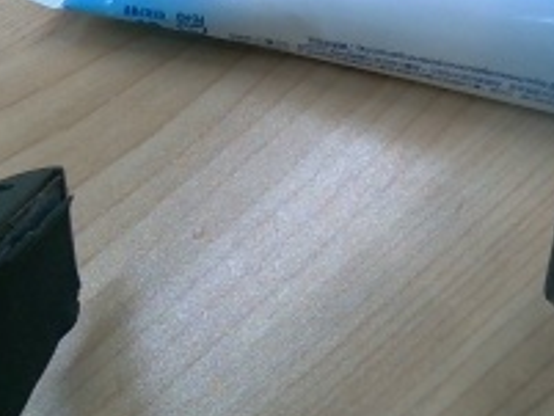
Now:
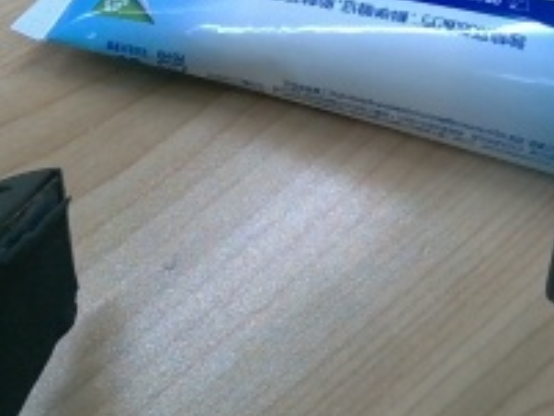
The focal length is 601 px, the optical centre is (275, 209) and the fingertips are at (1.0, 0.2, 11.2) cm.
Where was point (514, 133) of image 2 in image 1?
out of view
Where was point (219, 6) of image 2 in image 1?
out of view
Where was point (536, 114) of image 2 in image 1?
out of view
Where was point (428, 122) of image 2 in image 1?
[462, 74]
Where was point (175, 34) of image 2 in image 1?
out of view
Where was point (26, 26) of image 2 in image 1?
out of view
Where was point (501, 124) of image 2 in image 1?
[541, 72]
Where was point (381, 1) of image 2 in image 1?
out of view
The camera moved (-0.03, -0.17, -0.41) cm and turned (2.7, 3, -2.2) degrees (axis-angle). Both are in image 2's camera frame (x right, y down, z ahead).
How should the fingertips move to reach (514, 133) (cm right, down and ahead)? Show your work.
Match in image 1: out of view, so can't triangulate
Depth by eye ≈ 13.0 cm
Right of the camera = (x − centre x) × depth / focal length = (514 − 275) × 13.0 / 601 = 5.2 cm
Down from the camera = (y − centre y) × depth / focal length = (133 − 209) × 13.0 / 601 = -1.6 cm
Offset = (right, down, depth) − fingertips = (5.2, -1.6, 13.0) − (1.0, 0.2, 11.2) = (4.2, -1.8, 1.8) cm
Would the fingertips close on that exact spot? no
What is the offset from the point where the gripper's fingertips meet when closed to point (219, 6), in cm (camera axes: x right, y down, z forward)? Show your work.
Match in image 1: out of view, so can't triangulate
Depth by eye ≈ 13.5 cm
Right of the camera = (x − centre x) × depth / focal length = (219 − 275) × 13.5 / 601 = -1.3 cm
Down from the camera = (y − centre y) × depth / focal length = (6 − 209) × 13.5 / 601 = -4.6 cm
Offset = (right, down, depth) − fingertips = (-1.3, -4.6, 13.5) − (1.0, 0.2, 11.2) = (-2.3, -4.8, 2.3) cm
Would the fingertips close on that exact spot? no
